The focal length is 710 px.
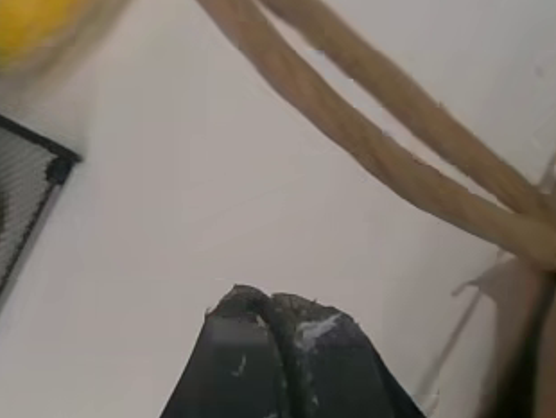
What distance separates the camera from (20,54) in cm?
35.9

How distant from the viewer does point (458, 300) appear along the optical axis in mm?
206

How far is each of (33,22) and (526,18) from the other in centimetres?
23.5

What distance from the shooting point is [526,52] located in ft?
0.728

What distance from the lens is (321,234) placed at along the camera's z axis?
24.1cm

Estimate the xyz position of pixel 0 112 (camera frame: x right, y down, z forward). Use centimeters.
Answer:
(-15.8, -5.5, 39.2)

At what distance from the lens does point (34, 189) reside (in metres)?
0.347

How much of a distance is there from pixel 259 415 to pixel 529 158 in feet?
0.538

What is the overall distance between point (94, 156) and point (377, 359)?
278mm

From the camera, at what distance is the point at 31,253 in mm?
336

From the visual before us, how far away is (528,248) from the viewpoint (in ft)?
0.606

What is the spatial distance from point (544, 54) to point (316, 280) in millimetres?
97

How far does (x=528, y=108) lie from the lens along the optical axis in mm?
215

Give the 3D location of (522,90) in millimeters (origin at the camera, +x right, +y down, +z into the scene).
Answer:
(72, -35, 218)

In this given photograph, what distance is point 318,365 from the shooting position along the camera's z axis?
72mm

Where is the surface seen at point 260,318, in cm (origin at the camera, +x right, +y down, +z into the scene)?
(-0.2, 1.3, 8.3)
